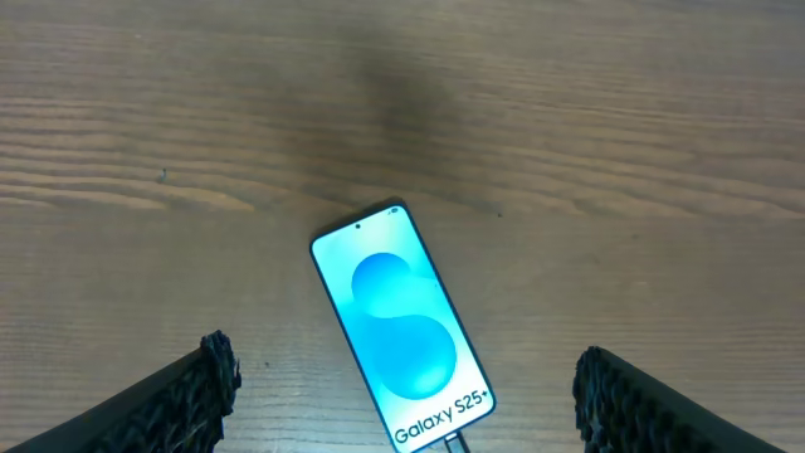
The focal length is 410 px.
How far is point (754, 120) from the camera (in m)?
0.348
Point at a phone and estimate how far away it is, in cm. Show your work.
Pixel: (420, 366)
Edges: (351, 347), (452, 303)
Size in the image = sqrt((452 - 351)^2 + (347 - 303)^2) = 110 px
Real size: about 7.4 cm
Depth = focal length * real size / size in the image = 410 * 7.4 / 110 = 27.6 cm
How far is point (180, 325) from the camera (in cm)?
27.2
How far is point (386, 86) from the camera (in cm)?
32.1
